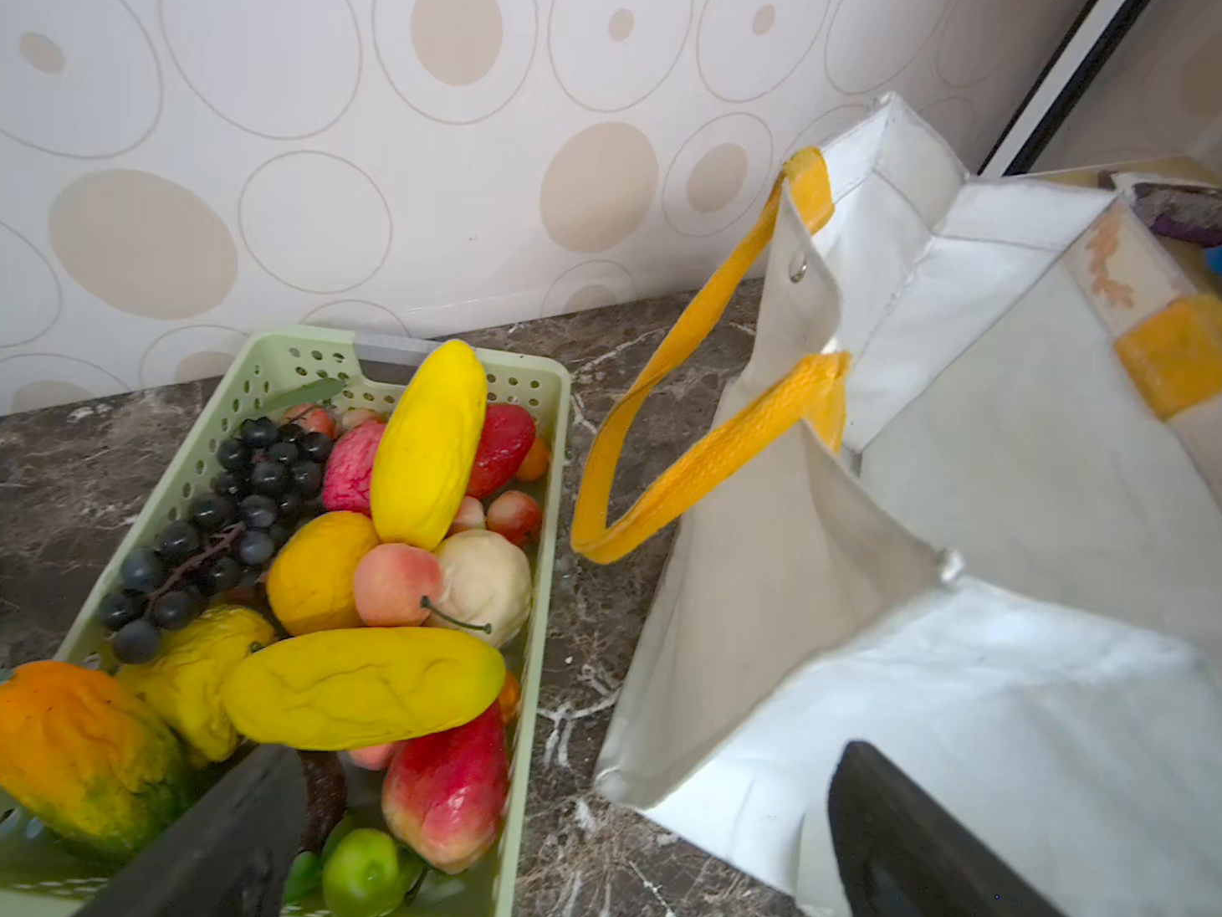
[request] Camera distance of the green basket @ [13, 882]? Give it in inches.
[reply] 8.2 in.
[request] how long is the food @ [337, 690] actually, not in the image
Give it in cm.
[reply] 12.2 cm.
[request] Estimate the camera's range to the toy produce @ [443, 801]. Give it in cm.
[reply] 24.7 cm.
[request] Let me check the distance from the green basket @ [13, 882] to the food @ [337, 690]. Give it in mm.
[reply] 127 mm.
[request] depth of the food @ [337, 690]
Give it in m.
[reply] 0.239 m.
